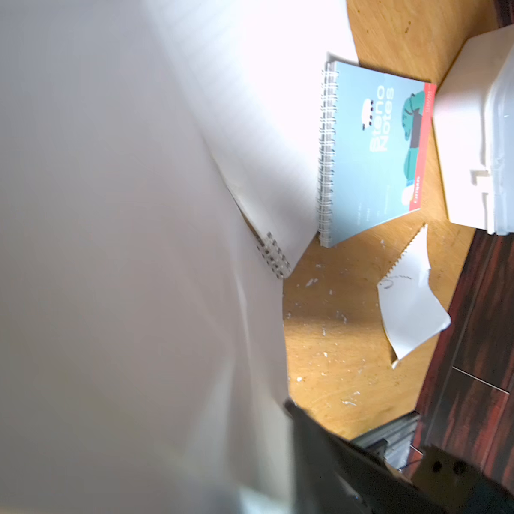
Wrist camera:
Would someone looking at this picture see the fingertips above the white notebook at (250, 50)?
No
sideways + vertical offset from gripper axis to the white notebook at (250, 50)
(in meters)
Left 0.001 m; up 0.117 m
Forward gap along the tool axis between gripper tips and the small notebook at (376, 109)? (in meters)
0.268 m
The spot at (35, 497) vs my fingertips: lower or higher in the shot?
Lower
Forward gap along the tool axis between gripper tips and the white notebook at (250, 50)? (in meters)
0.168 m
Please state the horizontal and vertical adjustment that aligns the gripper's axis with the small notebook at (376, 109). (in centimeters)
Right 12.9 cm; up 8.2 cm
